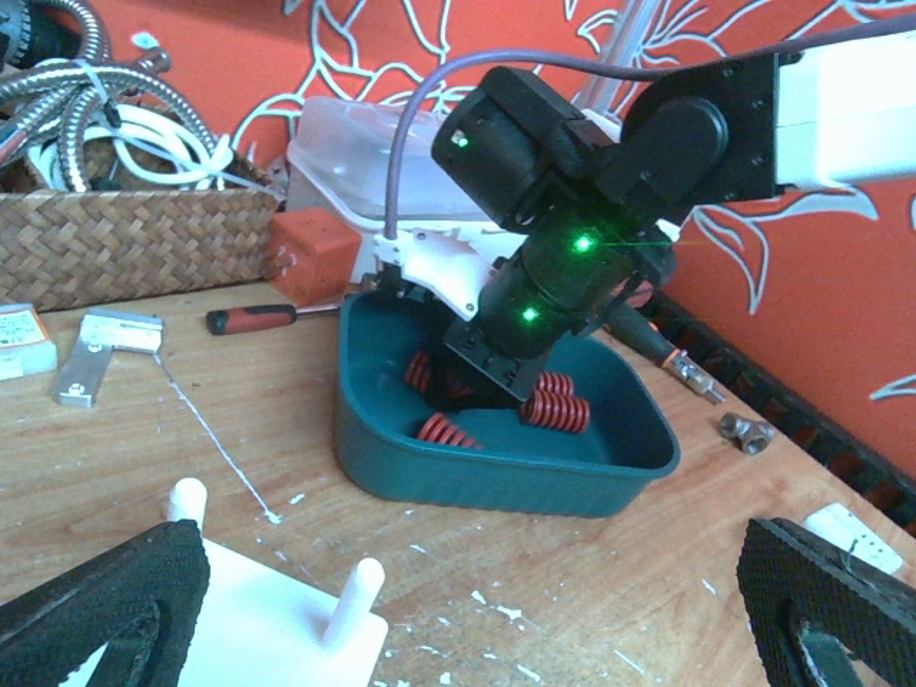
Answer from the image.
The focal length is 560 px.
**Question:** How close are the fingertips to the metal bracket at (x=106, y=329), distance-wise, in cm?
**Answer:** 35.5 centimeters, roughly.

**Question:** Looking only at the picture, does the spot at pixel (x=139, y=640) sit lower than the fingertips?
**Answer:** Yes.

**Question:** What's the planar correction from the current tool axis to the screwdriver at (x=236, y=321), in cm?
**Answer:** Aligning the claw with the screwdriver at (x=236, y=321) in the end effector's frame takes 17.4 centimeters left and 8.6 centimeters down.

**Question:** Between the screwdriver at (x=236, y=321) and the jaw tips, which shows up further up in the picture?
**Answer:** In the picture, the screwdriver at (x=236, y=321) appears further up.

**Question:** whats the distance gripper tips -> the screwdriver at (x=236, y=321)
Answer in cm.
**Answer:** Distance is 36.2 centimeters.

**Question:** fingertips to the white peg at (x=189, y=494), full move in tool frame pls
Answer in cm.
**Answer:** The hand-frame displacement from the fingertips to the white peg at (x=189, y=494) is 11.3 centimeters left, 7.6 centimeters down and 10.2 centimeters forward.

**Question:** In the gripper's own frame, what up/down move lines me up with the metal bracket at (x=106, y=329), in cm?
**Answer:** The TCP, moving up or down in gripper coordinates to center on the metal bracket at (x=106, y=329), needs to go 7.1 centimeters down.

